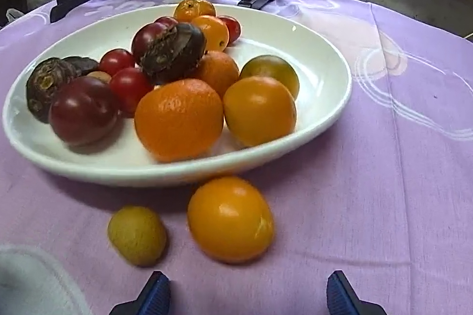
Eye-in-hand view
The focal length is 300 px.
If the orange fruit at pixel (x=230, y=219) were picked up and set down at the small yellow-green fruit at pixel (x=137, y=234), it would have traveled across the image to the left.
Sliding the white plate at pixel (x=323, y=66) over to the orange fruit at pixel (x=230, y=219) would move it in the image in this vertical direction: down.
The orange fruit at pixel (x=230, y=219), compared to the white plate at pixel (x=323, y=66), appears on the left side in the image.
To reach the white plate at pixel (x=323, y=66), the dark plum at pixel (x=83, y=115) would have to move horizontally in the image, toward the right.
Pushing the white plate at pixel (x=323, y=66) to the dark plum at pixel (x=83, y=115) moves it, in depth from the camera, closer
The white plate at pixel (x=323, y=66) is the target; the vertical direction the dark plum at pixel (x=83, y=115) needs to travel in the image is up.
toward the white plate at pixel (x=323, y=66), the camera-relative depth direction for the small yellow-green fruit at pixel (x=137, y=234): farther
